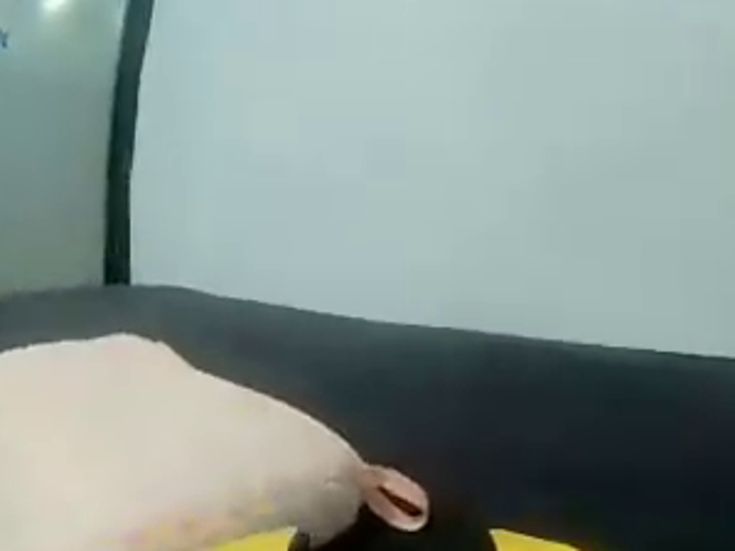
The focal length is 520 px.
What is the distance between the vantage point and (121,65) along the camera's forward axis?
1.07m

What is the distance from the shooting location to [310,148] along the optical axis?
2.674 ft

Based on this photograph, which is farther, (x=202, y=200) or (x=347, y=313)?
(x=202, y=200)

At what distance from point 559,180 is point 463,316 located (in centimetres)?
21.8

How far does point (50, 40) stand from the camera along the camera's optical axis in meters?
0.93

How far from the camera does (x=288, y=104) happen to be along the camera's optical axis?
83.5 centimetres

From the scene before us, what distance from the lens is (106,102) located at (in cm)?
107.0

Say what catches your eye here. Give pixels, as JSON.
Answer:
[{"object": "towel", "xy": [62, 495]}]

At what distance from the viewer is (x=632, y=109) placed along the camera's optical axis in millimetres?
520

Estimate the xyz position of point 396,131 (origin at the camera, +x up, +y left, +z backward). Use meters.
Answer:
(0.203, -0.040, -0.715)

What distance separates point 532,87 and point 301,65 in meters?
0.40

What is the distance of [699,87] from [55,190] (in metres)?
1.20

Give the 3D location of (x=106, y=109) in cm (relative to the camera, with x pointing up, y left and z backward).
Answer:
(39.3, 61.8, -107.5)

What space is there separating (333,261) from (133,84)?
0.74 metres

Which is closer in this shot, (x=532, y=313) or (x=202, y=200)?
(x=532, y=313)

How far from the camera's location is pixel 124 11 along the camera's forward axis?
3.448 feet

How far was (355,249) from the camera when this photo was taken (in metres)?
0.78
